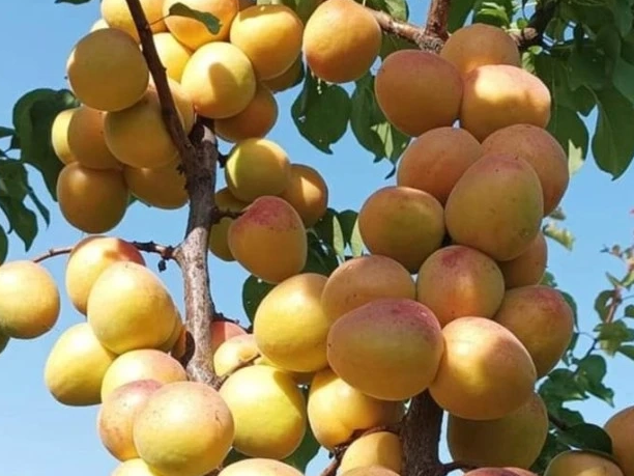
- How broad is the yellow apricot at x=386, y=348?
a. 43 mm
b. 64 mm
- a
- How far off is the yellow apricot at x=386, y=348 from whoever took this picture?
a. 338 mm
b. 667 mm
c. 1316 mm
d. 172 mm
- b
